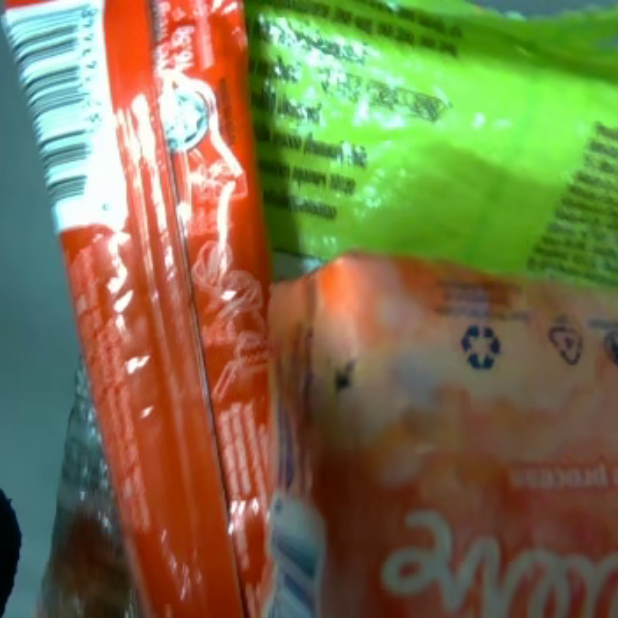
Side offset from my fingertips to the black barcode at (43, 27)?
Measured sideways from the fingers, the position of the black barcode at (43, 27) is 1.3 inches left.

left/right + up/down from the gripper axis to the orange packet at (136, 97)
In its own frame, the gripper should go toward the orange packet at (136, 97) by 0.8 inches left and 2.6 inches up.

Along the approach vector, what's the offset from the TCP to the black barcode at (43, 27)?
The remaining forward travel before the fingers are even with the black barcode at (43, 27) is 0.6 inches.

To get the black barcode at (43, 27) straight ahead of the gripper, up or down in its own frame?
In the gripper's frame, the vertical direction toward the black barcode at (43, 27) is up.

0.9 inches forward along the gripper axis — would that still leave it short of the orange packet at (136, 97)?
No.

